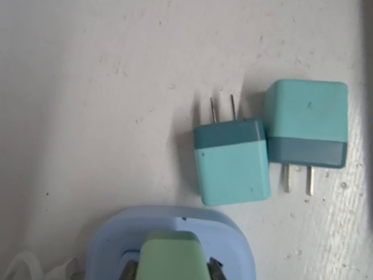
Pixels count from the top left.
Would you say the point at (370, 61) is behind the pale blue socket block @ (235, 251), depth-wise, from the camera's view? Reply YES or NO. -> YES.
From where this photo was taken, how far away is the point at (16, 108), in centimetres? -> 16.9 cm.
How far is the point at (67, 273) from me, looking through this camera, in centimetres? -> 16.1 cm.
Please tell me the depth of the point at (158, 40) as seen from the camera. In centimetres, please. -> 16.4 cm.
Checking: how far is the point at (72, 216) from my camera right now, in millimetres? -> 162 mm.
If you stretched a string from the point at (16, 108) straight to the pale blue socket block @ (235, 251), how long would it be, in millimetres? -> 182 mm.
